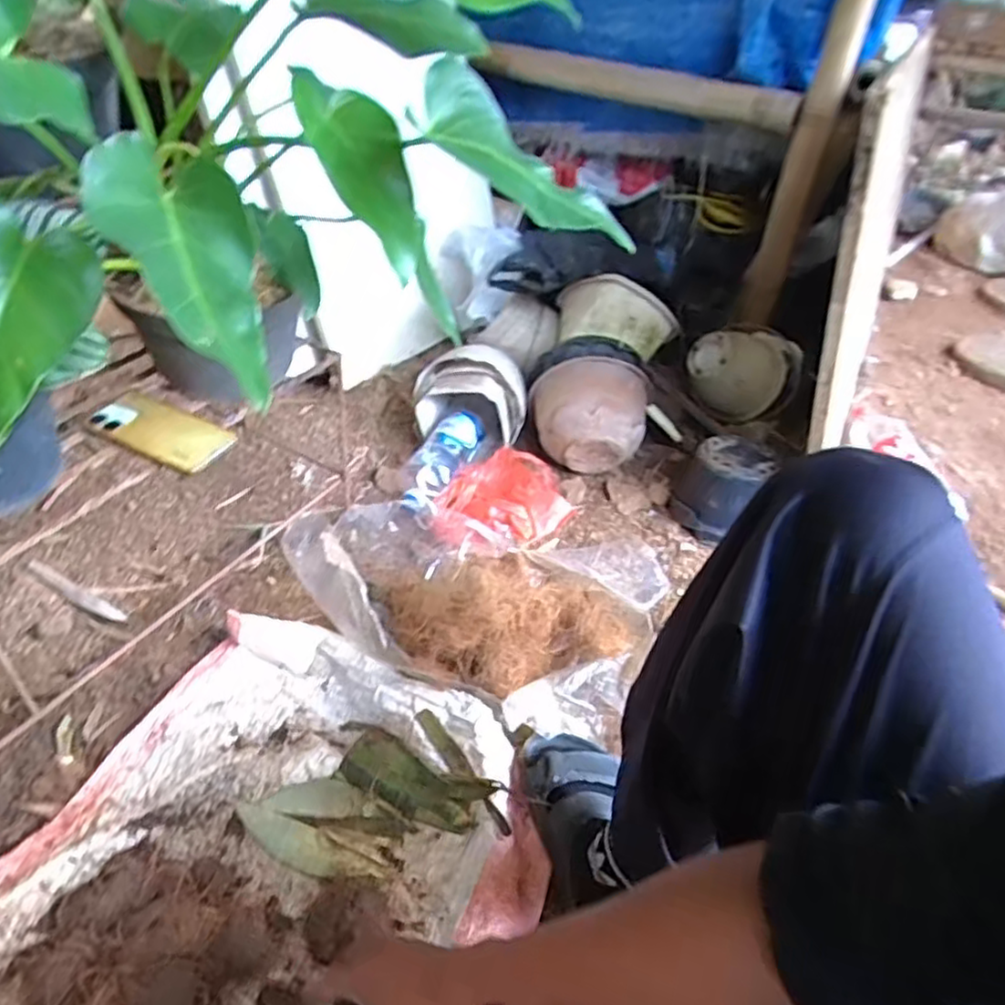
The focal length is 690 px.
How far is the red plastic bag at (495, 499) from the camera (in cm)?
111.2
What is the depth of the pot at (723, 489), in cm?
111.5
